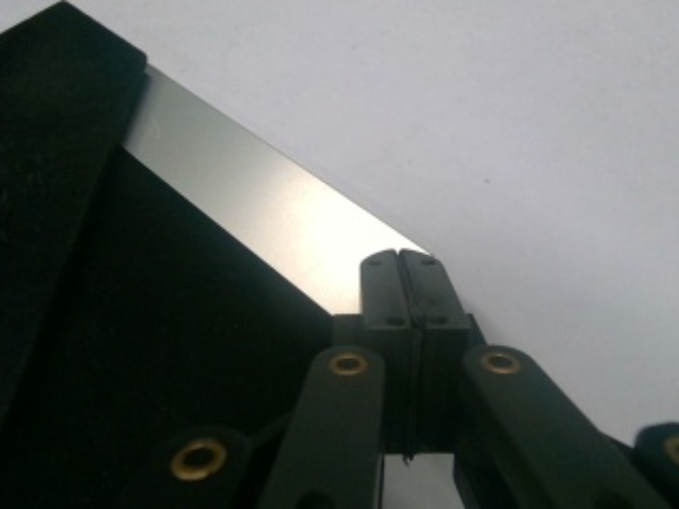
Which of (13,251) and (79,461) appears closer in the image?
(79,461)

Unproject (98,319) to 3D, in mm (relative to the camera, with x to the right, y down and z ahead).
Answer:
(-52, 14, 101)

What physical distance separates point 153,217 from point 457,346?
8.2 centimetres

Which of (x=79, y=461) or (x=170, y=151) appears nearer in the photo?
(x=79, y=461)

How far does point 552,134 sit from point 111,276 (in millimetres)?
131

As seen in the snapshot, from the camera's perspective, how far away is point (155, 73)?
158mm

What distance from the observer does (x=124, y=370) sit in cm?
9.5

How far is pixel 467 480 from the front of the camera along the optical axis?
70 millimetres

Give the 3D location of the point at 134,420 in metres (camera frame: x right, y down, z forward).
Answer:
(-0.040, 0.032, 0.091)

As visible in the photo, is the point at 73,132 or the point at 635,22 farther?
the point at 635,22

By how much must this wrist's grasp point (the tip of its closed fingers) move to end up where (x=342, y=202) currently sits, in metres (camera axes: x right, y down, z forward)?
(-0.012, -0.022, 0.008)

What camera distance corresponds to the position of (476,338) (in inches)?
3.18

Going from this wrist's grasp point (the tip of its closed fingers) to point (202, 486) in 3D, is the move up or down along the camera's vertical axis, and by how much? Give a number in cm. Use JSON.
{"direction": "down", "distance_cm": 1.7}

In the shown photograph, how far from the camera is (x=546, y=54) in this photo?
0.523ft

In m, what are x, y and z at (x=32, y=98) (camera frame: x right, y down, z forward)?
(-0.095, -0.049, 0.146)

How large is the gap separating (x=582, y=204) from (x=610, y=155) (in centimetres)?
2.2

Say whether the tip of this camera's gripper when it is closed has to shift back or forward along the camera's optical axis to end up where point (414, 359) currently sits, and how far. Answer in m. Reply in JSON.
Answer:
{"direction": "back", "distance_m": 0.035}

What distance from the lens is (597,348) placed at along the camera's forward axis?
10.8 cm

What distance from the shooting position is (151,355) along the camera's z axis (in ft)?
0.317

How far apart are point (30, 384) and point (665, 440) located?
0.110m

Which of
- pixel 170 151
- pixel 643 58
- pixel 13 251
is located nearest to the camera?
pixel 13 251

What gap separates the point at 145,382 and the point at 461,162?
0.336ft

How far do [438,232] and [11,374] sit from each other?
0.338 ft

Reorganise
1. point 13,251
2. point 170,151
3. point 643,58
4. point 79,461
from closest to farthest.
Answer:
point 79,461
point 13,251
point 170,151
point 643,58

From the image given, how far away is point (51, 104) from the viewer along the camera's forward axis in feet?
0.472

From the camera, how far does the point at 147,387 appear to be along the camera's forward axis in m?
0.094

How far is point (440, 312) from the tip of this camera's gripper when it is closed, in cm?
3.4
